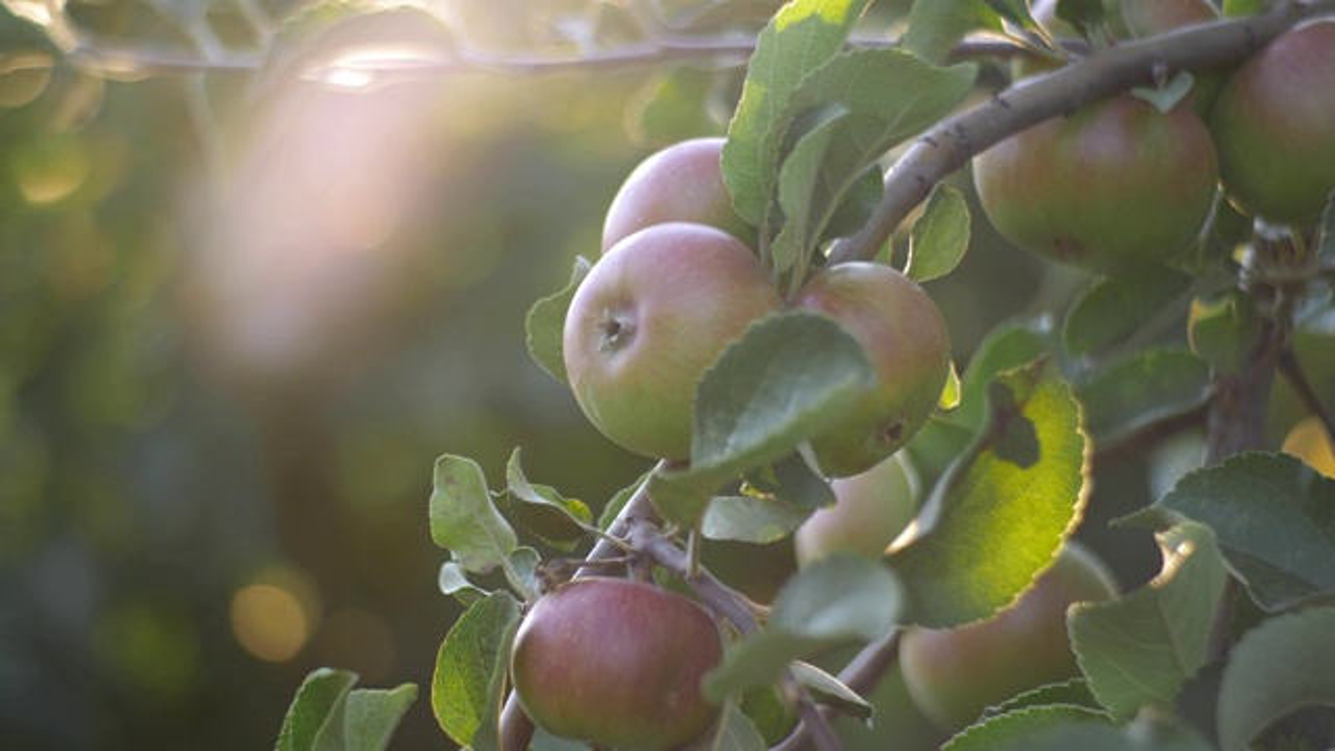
**How long is the green leaf at (1000, 503) please? Answer in mm. Use a full sentence.**
The actual length of the green leaf at (1000, 503) is close to 79 mm.

**What's the camera's distance to the apple at (1102, 184)? Answer in mm. Use a full sentence.**
The camera sees the apple at (1102, 184) at a depth of 830 mm.

**Teleop here, how wide is the apple cluster at (714, 301) so I can set the jaws? Answer in mm. Use a full sentence.**
A gripper closing on the apple cluster at (714, 301) needs an opening of about 100 mm.

**what is distance of the apple cluster at (714, 301) to the camera
Answer in mm. Use a full sentence.**
The estimated depth of the apple cluster at (714, 301) from the camera is 682 mm.

**wondering how long the apple at (1102, 184) is
Answer in mm. Use a full sentence.**
In the real world, the longest dimension of the apple at (1102, 184) is about 78 mm.

**Please report the distance between the lens and the green leaf at (1000, 503). Answer in mm. Use a full sentence.**
The green leaf at (1000, 503) has a depth from the camera of 740 mm.

